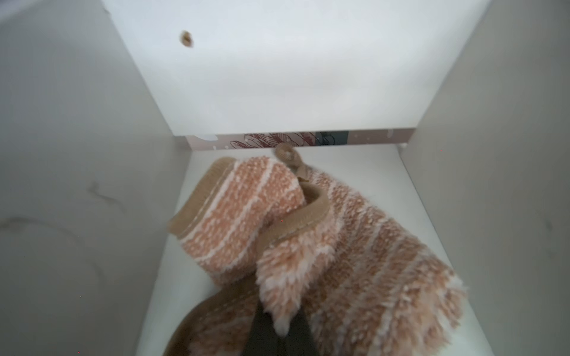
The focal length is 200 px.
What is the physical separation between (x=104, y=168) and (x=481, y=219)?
7.16 inches

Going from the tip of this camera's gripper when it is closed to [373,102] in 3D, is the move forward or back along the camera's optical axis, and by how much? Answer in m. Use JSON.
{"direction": "forward", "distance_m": 0.032}

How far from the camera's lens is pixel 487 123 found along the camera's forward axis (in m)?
0.094

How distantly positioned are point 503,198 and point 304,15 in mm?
119

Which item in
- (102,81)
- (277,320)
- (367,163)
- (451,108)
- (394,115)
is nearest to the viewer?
(277,320)

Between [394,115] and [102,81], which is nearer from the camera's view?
[102,81]

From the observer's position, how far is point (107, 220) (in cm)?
9.1

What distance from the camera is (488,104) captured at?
94 mm

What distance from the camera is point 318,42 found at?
100 mm

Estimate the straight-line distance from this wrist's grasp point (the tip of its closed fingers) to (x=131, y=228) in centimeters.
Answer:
8.3

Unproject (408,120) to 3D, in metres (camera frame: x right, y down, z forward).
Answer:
(0.089, -0.035, 0.140)

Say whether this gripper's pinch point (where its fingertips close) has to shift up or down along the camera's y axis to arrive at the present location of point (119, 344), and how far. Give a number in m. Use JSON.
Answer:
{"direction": "down", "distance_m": 0.026}

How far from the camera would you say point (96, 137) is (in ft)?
0.282

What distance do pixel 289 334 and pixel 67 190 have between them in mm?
94

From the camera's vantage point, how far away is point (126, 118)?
10.1cm

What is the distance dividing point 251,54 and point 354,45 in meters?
0.053

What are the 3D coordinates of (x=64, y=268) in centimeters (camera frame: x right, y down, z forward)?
(-8.0, 3.3, 7.4)

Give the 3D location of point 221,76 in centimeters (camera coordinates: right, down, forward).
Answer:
(-3.3, -5.0, 11.0)

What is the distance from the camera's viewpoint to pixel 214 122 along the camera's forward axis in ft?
0.435

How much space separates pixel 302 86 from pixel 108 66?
9.5 cm

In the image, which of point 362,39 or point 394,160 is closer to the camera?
point 362,39

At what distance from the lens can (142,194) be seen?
11.3cm

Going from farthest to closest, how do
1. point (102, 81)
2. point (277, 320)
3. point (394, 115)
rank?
point (394, 115)
point (102, 81)
point (277, 320)

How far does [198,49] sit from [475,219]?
16.3 cm

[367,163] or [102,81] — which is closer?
[102,81]

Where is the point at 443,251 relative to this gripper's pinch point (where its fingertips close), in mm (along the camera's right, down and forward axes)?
(101, -5, 30)

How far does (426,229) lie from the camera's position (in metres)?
0.133
